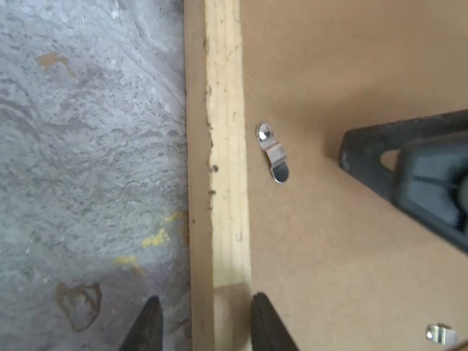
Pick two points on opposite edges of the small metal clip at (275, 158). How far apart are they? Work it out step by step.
True span ~ 2.5 cm
Opposite edges: (261, 122), (285, 180)
Span in pixels = sqrt((285 - 261)**2 + (180 - 122)**2) = 63 px
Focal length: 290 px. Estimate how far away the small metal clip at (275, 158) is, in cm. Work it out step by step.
Depth = focal length * true span / span in pixels = 290 * 2.5 / 63 = 11.5 cm
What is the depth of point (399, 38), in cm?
15.5
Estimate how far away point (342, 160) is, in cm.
11.6
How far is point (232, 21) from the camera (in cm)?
10.1
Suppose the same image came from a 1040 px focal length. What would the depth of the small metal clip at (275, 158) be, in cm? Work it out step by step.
Depth = focal length * true span / span in pixels = 1040 * 2.5 / 63 = 41.3 cm
